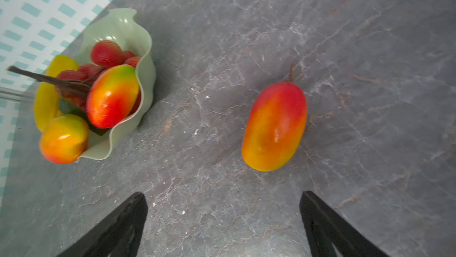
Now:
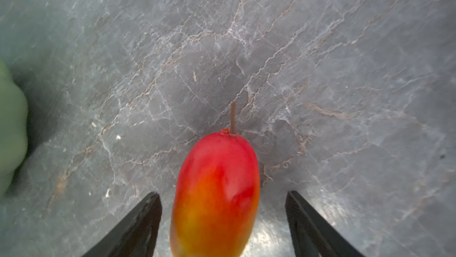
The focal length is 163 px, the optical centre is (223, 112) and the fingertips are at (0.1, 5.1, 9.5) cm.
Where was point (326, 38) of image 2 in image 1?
[366, 28]
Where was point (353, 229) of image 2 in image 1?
[383, 164]
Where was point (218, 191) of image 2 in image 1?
[278, 112]
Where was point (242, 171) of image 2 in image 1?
[296, 102]
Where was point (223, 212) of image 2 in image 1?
[280, 125]
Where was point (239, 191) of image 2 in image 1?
[292, 113]
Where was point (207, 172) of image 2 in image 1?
[272, 100]
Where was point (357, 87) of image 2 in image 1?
[390, 60]
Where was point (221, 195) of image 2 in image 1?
[280, 115]
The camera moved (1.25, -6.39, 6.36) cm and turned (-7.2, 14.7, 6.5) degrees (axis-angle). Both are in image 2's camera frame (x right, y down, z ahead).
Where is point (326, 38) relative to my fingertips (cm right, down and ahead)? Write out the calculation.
Same point in image 1: (366, 28)
Lens distortion: small, but non-square pixels can throw off triangulation
Depth by eye ≈ 12.0 cm
Right of the camera ≈ 7.6 cm
Down from the camera ≈ -5.1 cm
From the fingertips = (right, down, depth) − fingertips = (7.6, -5.1, 12.0) − (0.1, 5.1, 9.5) = (7.5, -10.2, 2.5) cm
Would the fingertips close on that exact spot? no
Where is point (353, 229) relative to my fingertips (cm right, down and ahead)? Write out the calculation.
Same point in image 1: (383, 164)
Lens distortion: small
Corrected for the turn = (383, 164) rotated by (7.2, -14.7, -6.5) degrees = (317, 122)
Disparity in y = 122 − 229 = -107 px
Pixels from centre = 122 − 112 = 10 px
Depth = (focal length × move down − pixels from centre × move ahead) ÷ disparity = (163 × (-6.39) − 10 × 6.36) ÷ (-107) = (-1041.57 − 63.6) ÷ (-107) = -1105.17 ÷ (-107) = 10.3 cm
Right of the camera ≈ 8.2 cm
Down from the camera ≈ 6.9 cm
From the fingertips = (right, down, depth) − fingertips = (8.2, 6.9, 10.3) − (0.1, 5.1, 9.5) = (8.1, 1.8, 0.8) cm
Would the fingertips close on that exact spot? no
